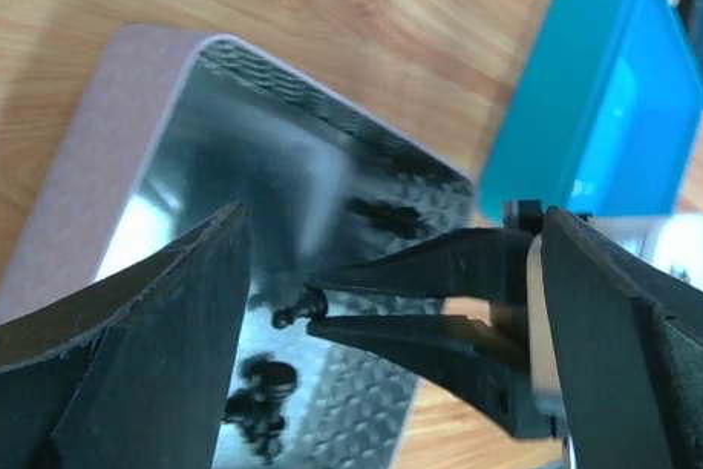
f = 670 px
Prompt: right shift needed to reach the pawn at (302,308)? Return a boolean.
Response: False

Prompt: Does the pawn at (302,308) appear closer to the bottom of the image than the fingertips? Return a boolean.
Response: True.

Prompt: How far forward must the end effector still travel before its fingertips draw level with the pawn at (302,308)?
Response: About 1.6 inches along the axis.

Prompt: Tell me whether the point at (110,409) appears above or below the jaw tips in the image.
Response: In the image, the point at (110,409) is below the jaw tips.

